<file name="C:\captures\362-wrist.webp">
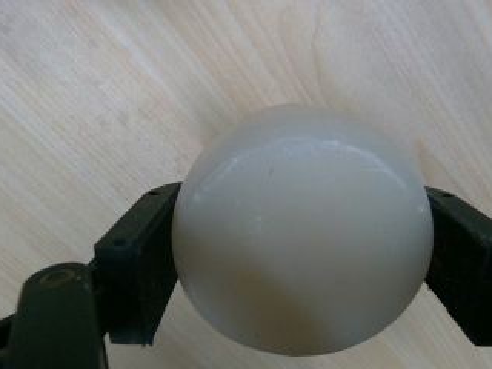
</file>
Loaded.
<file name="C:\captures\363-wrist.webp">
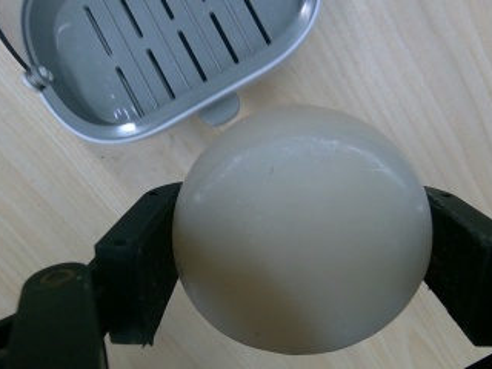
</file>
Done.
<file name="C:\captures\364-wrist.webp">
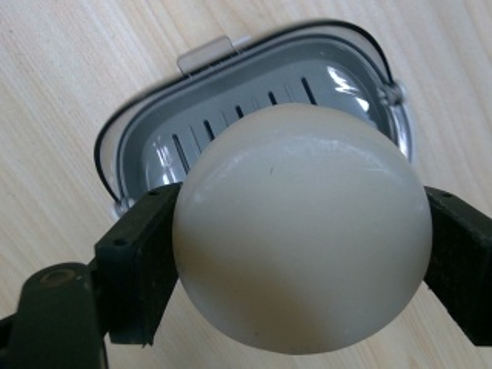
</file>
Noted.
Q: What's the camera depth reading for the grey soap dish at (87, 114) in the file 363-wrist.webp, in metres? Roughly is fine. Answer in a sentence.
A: Its depth is about 0.15 m.
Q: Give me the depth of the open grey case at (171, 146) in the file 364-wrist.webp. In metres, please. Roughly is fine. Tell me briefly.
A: Estimated at 0.18 m.
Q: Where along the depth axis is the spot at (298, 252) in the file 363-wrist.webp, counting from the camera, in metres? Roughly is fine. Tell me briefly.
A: Looks like 0.08 m.
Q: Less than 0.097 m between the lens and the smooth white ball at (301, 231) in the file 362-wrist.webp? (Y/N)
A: Y
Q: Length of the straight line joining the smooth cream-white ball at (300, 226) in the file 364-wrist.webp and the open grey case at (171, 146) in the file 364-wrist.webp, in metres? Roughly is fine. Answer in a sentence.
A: It's about 0.13 m.
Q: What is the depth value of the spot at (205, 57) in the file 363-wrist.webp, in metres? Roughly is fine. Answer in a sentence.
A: The camera is 0.15 m from the spot at (205, 57) in the file 363-wrist.webp.
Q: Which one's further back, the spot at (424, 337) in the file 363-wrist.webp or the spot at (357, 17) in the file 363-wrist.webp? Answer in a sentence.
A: The spot at (424, 337) in the file 363-wrist.webp is deeper.
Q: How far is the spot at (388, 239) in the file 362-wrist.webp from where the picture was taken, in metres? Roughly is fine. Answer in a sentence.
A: The camera is 0.07 m from the spot at (388, 239) in the file 362-wrist.webp.
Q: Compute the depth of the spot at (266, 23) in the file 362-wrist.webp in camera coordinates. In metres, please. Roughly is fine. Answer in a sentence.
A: The camera is 0.13 m from the spot at (266, 23) in the file 362-wrist.webp.
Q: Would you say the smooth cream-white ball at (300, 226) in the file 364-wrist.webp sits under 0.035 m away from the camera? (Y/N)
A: N
